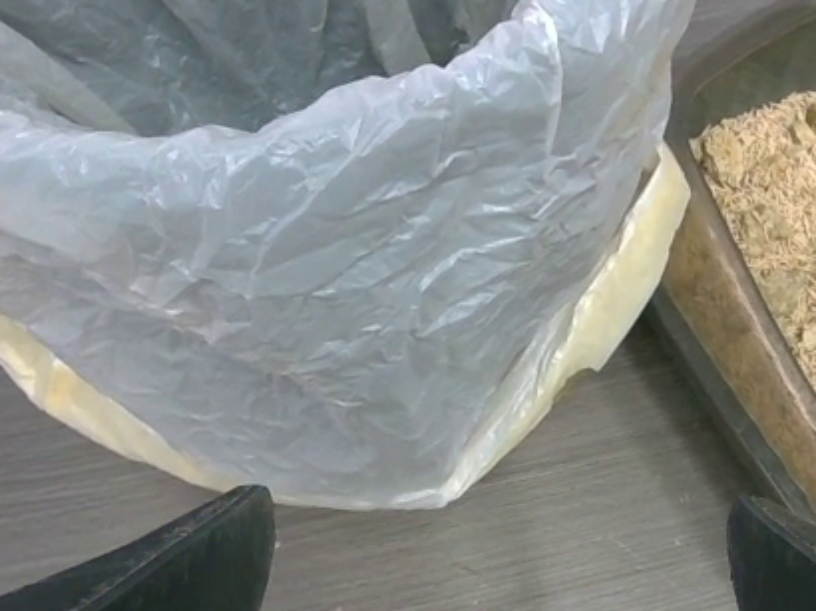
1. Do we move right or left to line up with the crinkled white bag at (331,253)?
Left.
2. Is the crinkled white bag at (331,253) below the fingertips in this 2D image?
No.
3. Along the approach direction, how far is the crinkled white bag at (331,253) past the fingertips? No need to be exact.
0.05 m.
